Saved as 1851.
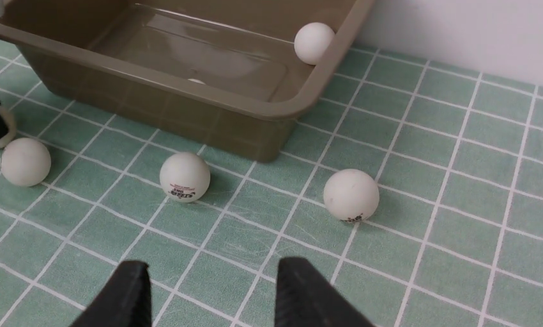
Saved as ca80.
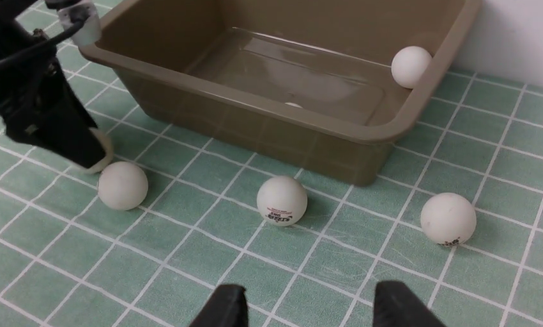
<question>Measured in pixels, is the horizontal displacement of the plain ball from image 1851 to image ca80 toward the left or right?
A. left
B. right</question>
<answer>B</answer>
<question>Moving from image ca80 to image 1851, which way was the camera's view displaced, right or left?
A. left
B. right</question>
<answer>B</answer>
